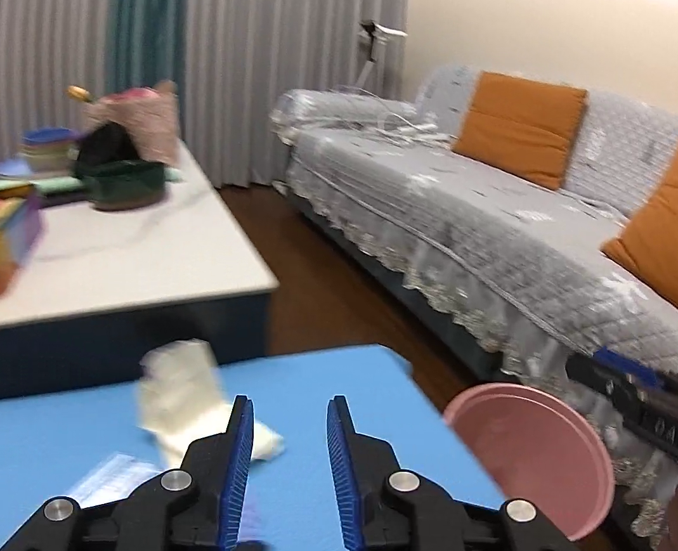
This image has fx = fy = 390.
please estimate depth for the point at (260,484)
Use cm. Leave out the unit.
28.8
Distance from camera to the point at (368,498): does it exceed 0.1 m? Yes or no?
No.
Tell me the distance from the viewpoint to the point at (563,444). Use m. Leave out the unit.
0.452
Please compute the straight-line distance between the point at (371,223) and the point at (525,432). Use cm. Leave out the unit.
79.8
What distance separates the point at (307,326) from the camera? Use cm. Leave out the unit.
105.5
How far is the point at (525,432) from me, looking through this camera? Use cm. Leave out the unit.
49.5
